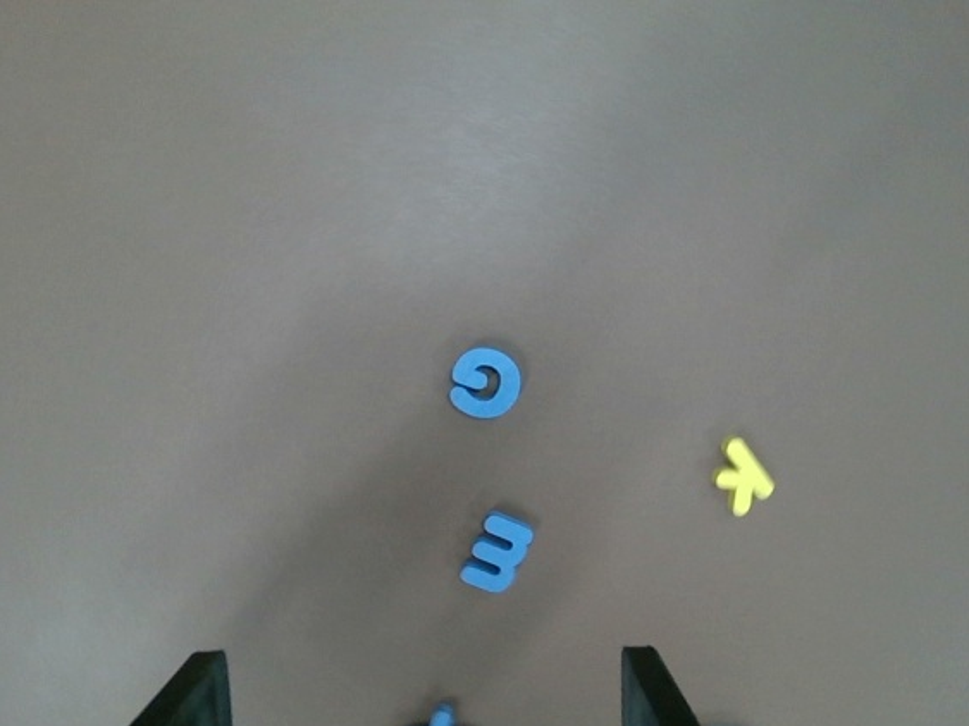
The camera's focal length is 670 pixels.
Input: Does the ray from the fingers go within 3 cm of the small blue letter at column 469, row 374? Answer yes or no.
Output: no
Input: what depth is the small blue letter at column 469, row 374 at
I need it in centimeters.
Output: 28.7 cm
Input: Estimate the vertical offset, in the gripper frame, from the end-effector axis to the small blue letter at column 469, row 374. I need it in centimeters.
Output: 6.3 cm up
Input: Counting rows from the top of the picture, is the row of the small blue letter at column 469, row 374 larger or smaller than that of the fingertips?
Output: smaller
